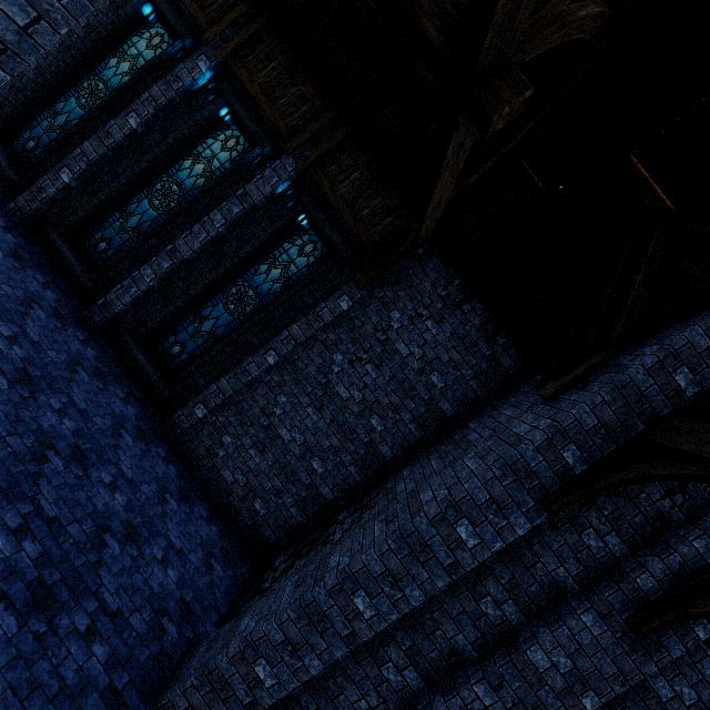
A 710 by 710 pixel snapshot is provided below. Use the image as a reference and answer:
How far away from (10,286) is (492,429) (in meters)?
9.14

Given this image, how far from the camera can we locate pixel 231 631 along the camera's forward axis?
4766 mm

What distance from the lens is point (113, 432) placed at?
21.6 ft

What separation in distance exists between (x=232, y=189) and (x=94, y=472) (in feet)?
20.2

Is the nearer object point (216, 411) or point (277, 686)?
point (277, 686)

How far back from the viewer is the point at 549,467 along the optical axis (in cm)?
405

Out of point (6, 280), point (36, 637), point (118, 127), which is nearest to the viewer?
point (36, 637)

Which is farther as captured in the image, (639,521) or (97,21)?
(97,21)

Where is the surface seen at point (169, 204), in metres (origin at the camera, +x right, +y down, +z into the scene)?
(-4.30, -3.48, 8.22)

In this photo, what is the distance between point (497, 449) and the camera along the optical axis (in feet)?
14.5

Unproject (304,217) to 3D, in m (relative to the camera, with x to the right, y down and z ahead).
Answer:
(-1.13, -3.08, 7.97)

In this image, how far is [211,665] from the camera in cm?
434

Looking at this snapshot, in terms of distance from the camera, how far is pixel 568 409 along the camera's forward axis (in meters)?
4.15

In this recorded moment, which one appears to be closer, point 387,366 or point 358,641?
point 358,641

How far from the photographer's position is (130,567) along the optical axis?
5.25m

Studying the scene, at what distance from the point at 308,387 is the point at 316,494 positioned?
89.5 inches

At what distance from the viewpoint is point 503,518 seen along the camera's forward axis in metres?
4.09

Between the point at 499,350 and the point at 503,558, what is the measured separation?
408 cm

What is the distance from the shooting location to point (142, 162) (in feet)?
25.9

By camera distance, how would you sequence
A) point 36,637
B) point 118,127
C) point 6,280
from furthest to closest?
point 118,127
point 6,280
point 36,637

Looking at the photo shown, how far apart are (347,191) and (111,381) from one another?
6336 mm

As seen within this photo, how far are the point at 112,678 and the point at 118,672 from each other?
0.08 meters

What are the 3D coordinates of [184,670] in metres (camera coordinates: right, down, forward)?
(-2.22, 4.12, 4.64)
